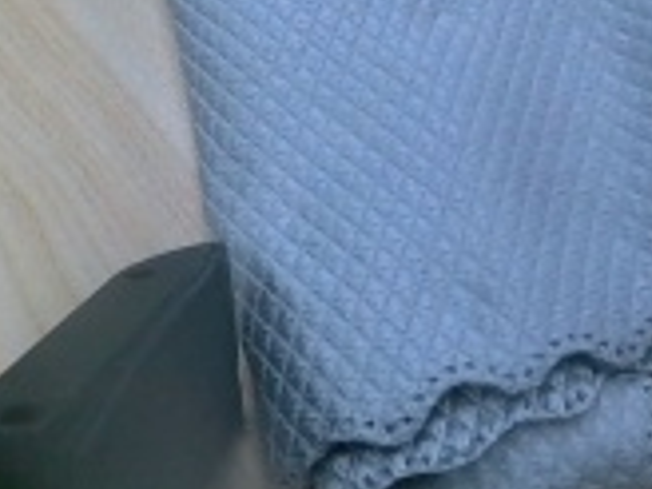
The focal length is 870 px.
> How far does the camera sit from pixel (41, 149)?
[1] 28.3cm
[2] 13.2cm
[2]
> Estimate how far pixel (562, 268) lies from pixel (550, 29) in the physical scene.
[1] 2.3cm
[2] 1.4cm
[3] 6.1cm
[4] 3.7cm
[4]
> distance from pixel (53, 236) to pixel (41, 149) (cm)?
1.5cm
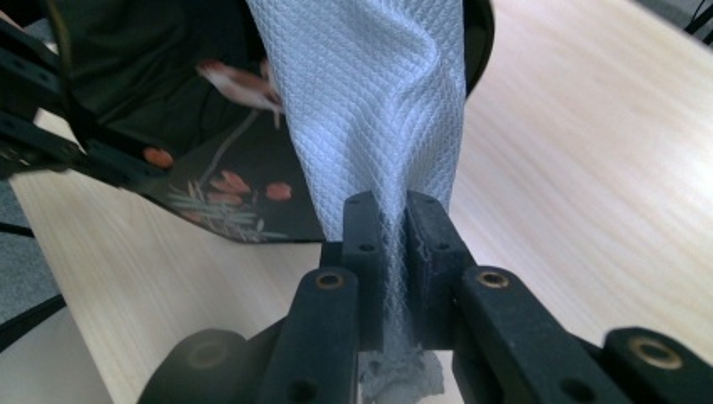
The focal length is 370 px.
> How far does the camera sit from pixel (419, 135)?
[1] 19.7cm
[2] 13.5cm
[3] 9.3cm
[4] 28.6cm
[3]
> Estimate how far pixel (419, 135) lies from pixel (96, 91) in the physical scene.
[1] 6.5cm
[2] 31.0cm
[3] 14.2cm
[3]
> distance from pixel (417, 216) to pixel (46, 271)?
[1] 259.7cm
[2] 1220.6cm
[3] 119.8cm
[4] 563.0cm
[3]
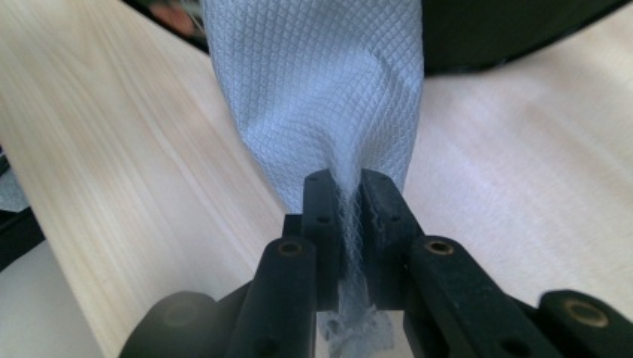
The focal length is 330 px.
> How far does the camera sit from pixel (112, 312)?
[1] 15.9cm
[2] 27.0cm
[1]
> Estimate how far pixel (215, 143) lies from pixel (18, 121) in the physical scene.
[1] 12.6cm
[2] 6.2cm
[1]
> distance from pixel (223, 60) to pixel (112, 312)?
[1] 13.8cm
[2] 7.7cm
[1]
